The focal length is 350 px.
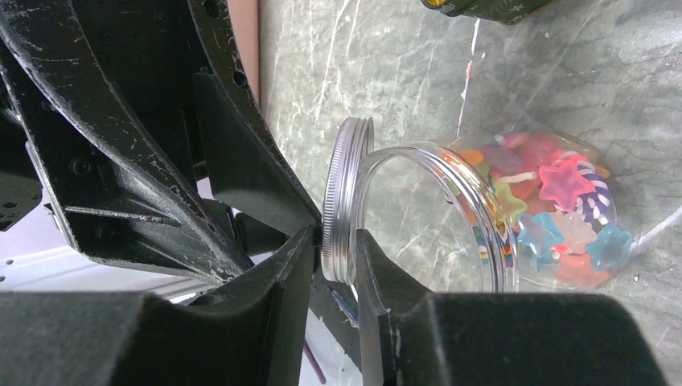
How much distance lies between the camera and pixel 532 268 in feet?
0.592

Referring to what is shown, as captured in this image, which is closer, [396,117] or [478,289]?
[478,289]

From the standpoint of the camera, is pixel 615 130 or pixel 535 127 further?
pixel 535 127

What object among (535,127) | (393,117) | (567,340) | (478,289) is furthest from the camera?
(393,117)

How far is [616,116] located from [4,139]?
0.315m

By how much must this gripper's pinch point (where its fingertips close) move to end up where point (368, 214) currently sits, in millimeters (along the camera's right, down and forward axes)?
(26, 3, 175)

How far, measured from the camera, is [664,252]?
0.463 feet

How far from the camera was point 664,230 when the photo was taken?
0.140 meters

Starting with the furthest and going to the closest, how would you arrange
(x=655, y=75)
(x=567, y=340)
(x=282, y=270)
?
(x=655, y=75) > (x=282, y=270) > (x=567, y=340)

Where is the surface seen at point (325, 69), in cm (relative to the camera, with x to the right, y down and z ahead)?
(-2.2, -12.4, 35.6)

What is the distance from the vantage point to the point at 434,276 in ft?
0.857

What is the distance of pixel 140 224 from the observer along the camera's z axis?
141mm

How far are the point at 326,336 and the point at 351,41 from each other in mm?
341

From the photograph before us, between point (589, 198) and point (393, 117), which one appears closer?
point (589, 198)

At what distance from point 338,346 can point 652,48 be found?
1.266 ft

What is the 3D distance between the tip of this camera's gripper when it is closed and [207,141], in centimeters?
7.8

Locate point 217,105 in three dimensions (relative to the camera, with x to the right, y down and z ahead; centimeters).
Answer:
(-5.8, -3.8, 15.5)

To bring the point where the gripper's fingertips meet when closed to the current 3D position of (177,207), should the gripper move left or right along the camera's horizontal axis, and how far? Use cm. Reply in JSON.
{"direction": "left", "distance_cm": 5.2}

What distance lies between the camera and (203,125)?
6.54 inches

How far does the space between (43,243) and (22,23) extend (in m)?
0.634

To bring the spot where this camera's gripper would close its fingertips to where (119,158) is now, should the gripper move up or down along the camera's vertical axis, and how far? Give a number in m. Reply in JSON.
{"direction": "up", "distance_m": 0.029}

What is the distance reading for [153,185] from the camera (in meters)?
0.116

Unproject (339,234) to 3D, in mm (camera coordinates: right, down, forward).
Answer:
(-3, 17, 142)

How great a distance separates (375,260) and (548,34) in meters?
0.146

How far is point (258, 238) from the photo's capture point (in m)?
0.457

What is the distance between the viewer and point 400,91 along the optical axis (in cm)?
26.4

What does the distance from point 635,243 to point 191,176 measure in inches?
8.11
